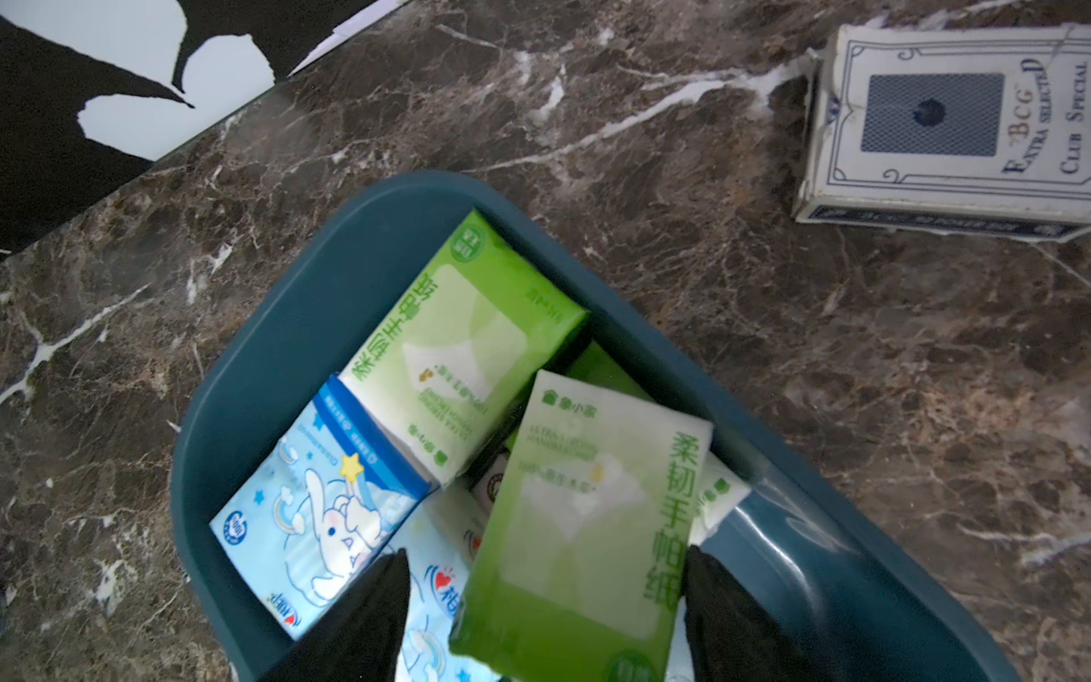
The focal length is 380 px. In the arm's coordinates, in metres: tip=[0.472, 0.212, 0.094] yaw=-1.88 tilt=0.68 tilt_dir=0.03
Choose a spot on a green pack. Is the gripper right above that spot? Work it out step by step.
Green pack: at (483, 320)
Spot straight below the gripper: (542, 567)
Offset right in the picture ≈ -0.022 m
Offset up in the picture ≈ 0.062 m
Picture right, in the arm's axes = (cos(yaw), sin(yaw)) = (cos(-1.88), sin(-1.88)) = (-0.304, -0.953)
Picture up, in the arm's axes = (-sin(yaw), cos(yaw)) = (0.953, -0.304)
Move = offset right × picture right + offset up × picture up = -0.022 × (-0.304, -0.953) + 0.062 × (0.953, -0.304) = (0.066, 0.002) m
Goal = tip + move = (0.472, 0.212) + (0.066, 0.002) = (0.538, 0.214) m
Distance to move = √(0.066² + 0.002²) = 0.066 m
Lined up (within 0.02 m)? 0.066 ≥ 0.02, so no
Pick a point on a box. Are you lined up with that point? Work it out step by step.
Box: at (952, 117)
Spot straight below the gripper: (542, 567)
Offset right in the picture ≈ 0.136 m
Offset up in the picture ≈ 0.134 m
Picture right, in the arm's axes = (cos(yaw), sin(yaw)) = (cos(-1.88), sin(-1.88)) = (-0.304, -0.953)
Picture up, in the arm's axes = (-sin(yaw), cos(yaw)) = (0.953, -0.304)
Move = offset right × picture right + offset up × picture up = 0.136 × (-0.304, -0.953) + 0.134 × (0.953, -0.304) = (0.086, -0.170) m
Goal = tip + move = (0.472, 0.212) + (0.086, -0.170) = (0.558, 0.042) m
Distance to move = √(0.086² + (-0.170)²) = 0.191 m
Lined up (within 0.02 m)? 0.191 ≥ 0.02, so no
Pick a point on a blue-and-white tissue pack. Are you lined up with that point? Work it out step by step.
Blue-and-white tissue pack: at (308, 519)
Spot straight below the gripper: (542, 567)
Offset right in the picture ≈ -0.087 m
Offset up in the picture ≈ 0.002 m
Picture right, in the arm's axes = (cos(yaw), sin(yaw)) = (cos(-1.88), sin(-1.88)) = (-0.304, -0.953)
Picture up, in the arm's axes = (-sin(yaw), cos(yaw)) = (0.953, -0.304)
Move = offset right × picture right + offset up × picture up = -0.087 × (-0.304, -0.953) + 0.002 × (0.953, -0.304) = (0.028, 0.082) m
Goal = tip + move = (0.472, 0.212) + (0.028, 0.082) = (0.500, 0.294) m
Distance to move = √(0.028² + 0.082²) = 0.087 m
Lined up (within 0.02 m)? 0.087 ≥ 0.02, so no
